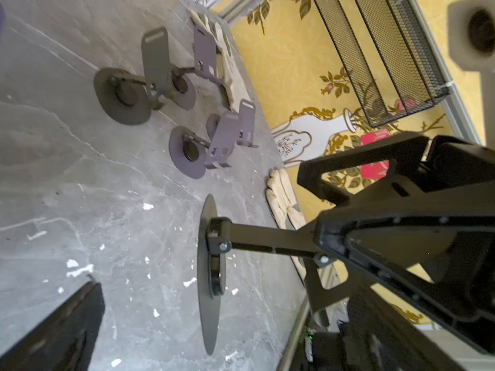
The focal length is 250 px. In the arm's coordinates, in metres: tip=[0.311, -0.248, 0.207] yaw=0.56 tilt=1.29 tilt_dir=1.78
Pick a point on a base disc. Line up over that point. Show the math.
Base disc: pixel (133, 115)
Spot straight below the gripper: (27, 329)
Error right in the picture ~ 0.029 m
Error up in the picture ~ 0.235 m
Picture right, in the arm's axes = (cos(yaw), sin(yaw)) = (cos(0.56), sin(0.56)) = (0.847, 0.531)
Picture up, in the arm's axes = (-sin(yaw), cos(yaw)) = (-0.531, 0.847)
Move = error right * picture right + error up * picture up = 0.029 * (0.847, 0.531) + 0.235 * (-0.531, 0.847) = (-0.100, 0.214) m
Target = tip + move = (0.311, -0.248) + (-0.100, 0.214) = (0.211, -0.034) m
Length of the move = sqrt((-0.100)**2 + 0.214**2) = 0.236 m
Already lined up (within 0.02 m)? 0.236 >= 0.02, so no
